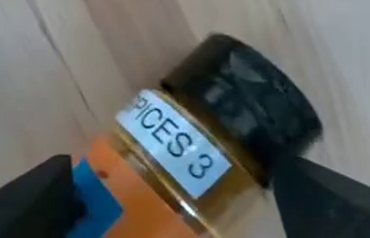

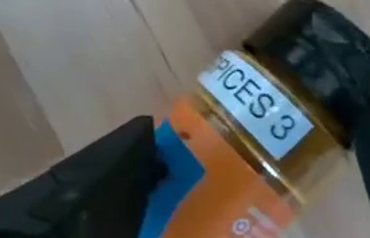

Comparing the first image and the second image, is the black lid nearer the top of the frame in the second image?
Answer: Yes.
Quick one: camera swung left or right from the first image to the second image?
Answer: Left.
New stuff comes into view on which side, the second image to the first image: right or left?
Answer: Right.
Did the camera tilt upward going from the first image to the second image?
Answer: No.
